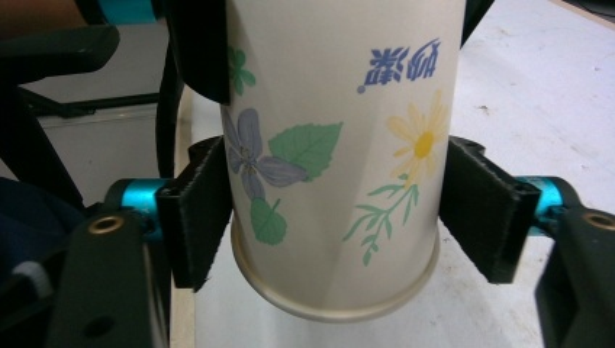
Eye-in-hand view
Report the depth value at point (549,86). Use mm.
306
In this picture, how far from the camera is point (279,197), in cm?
7.9
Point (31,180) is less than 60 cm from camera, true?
Yep
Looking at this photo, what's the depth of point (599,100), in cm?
28.8
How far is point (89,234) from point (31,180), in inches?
17.1
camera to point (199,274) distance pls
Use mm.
81
